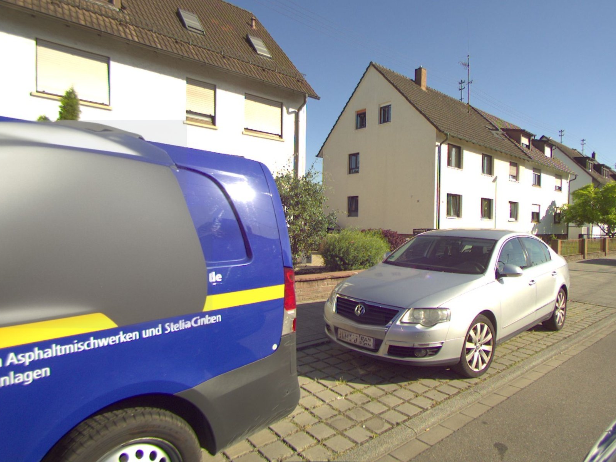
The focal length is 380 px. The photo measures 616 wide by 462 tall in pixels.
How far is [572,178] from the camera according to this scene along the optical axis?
39909mm

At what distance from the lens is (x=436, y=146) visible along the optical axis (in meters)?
19.9

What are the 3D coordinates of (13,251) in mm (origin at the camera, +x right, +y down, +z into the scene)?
(-1076, 74, 1448)

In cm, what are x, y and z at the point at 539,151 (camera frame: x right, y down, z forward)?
(1856, -615, 2984)

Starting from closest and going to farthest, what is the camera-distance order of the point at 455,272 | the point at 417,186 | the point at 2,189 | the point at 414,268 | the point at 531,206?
the point at 2,189 < the point at 455,272 < the point at 414,268 < the point at 417,186 < the point at 531,206

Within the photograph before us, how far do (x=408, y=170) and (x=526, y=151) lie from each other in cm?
1169

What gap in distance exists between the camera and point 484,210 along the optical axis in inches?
939

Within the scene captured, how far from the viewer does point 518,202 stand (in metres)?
26.8

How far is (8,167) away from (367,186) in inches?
901

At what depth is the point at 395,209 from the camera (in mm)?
21984

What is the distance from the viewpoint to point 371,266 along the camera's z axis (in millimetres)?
4956

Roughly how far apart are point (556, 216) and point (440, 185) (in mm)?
17948

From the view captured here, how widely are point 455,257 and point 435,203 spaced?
1500 centimetres

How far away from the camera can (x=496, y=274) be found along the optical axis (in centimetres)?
426

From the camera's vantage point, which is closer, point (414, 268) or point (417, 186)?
point (414, 268)

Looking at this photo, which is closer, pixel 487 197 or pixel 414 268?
pixel 414 268

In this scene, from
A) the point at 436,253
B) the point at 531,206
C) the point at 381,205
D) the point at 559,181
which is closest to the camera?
the point at 436,253

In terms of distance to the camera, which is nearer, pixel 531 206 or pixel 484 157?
pixel 484 157

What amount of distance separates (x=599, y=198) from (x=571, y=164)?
6.23 meters

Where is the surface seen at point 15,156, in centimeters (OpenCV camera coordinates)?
(-111, -27, 150)

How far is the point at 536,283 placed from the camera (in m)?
4.69

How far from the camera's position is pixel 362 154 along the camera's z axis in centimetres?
2401

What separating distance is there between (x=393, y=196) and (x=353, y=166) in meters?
4.09
